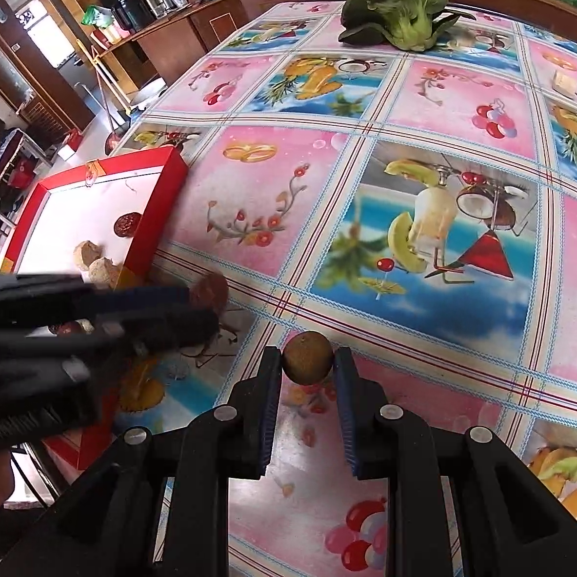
The round brown fruit located at (x=309, y=351) measures 0.8 inches across.
The distance between the lens and the round brown fruit located at (x=309, y=351) is 4.5 inches.
